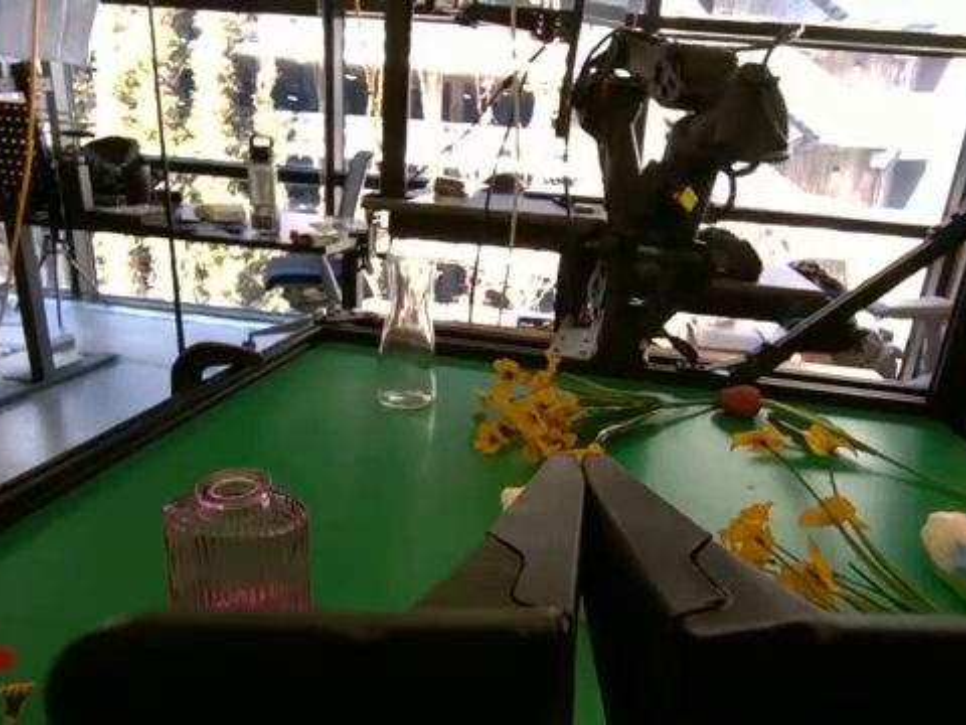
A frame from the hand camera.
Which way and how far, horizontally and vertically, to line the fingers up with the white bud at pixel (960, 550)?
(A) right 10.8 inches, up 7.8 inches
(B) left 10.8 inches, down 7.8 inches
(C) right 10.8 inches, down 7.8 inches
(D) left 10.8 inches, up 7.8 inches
(C)
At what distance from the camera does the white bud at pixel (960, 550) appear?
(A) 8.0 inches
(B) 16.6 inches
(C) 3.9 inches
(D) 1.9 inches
(B)
